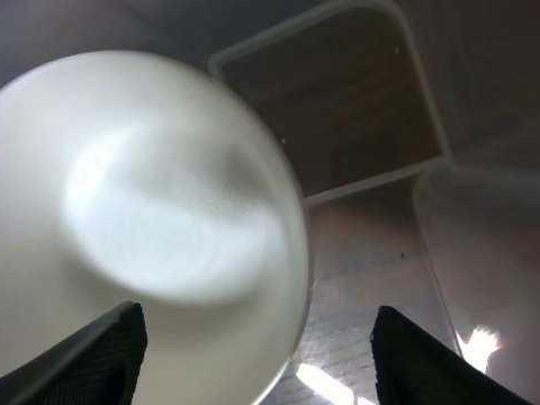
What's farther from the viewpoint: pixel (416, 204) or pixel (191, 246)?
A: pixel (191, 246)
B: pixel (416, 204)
A: pixel (191, 246)

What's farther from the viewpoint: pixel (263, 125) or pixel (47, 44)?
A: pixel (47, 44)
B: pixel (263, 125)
A: pixel (47, 44)

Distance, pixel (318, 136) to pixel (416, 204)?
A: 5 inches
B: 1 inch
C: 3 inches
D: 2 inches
D: 2 inches

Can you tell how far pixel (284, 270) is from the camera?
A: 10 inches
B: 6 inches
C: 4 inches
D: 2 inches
B: 6 inches

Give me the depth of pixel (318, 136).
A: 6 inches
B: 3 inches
A: 6 inches

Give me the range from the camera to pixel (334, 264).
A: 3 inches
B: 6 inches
B: 6 inches

